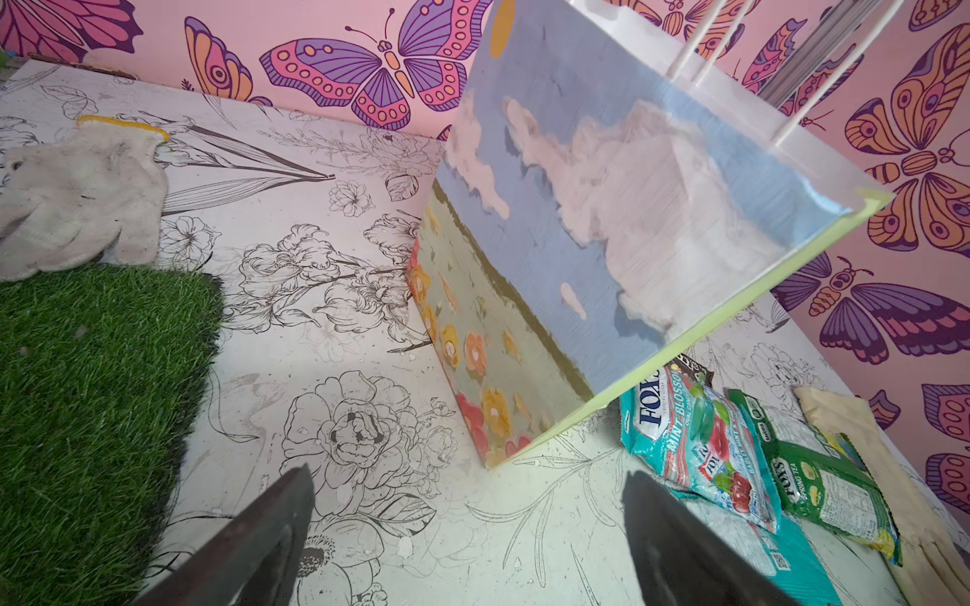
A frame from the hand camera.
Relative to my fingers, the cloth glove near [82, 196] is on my left.
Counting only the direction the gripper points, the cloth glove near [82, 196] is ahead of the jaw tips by 25.0cm.
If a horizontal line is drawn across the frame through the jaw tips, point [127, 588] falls below it.
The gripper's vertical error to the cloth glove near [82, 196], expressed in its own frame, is 2.6cm up.
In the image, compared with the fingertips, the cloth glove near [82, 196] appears higher.
